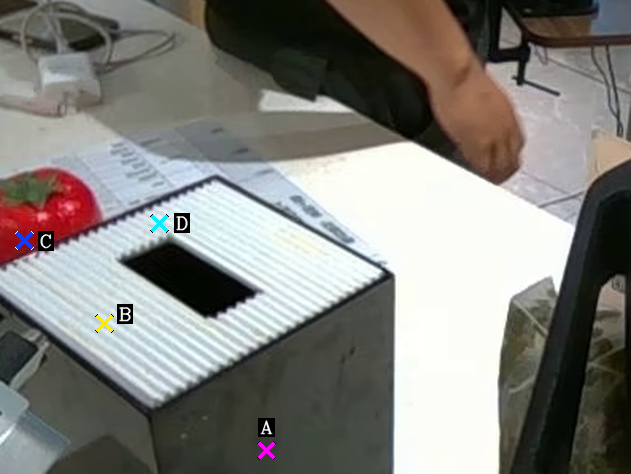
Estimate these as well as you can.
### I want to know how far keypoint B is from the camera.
19.2 in

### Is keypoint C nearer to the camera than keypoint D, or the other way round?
Keypoint D

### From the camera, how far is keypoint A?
19.3 in

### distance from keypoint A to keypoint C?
12.9 in

